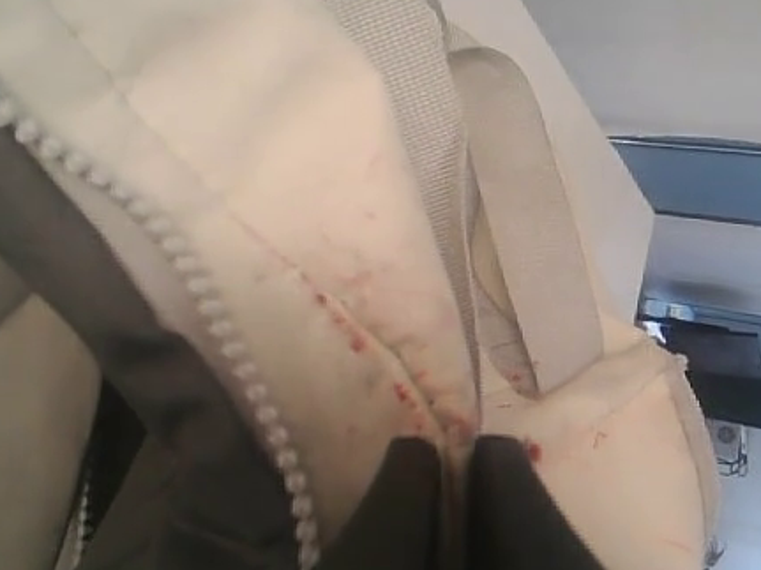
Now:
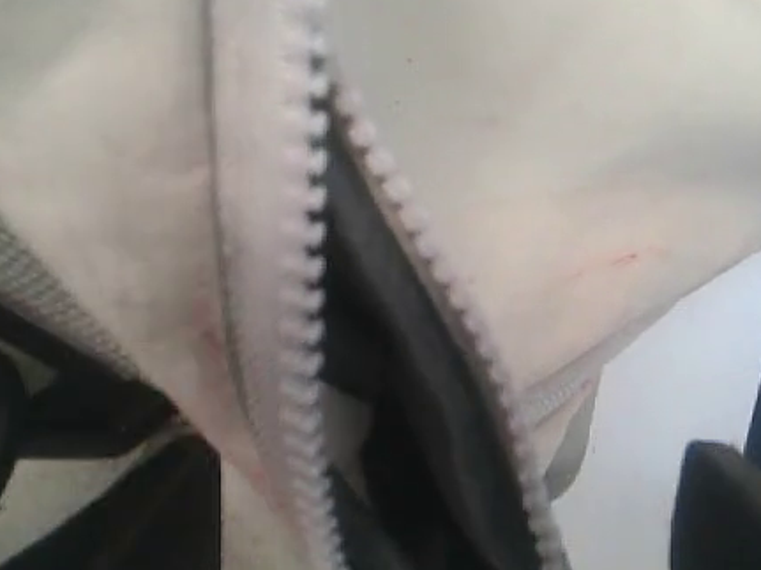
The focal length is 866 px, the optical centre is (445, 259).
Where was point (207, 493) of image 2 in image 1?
on the gripper
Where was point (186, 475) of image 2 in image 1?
on the gripper
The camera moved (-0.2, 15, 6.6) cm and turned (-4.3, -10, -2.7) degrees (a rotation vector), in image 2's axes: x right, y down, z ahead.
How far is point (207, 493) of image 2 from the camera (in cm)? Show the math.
Same point in image 1: it moves with the camera, so can't triangulate
Depth ≈ 10.9 cm
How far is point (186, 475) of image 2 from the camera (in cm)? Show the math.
Same point in image 1: it moves with the camera, so can't triangulate
Depth ≈ 10.1 cm
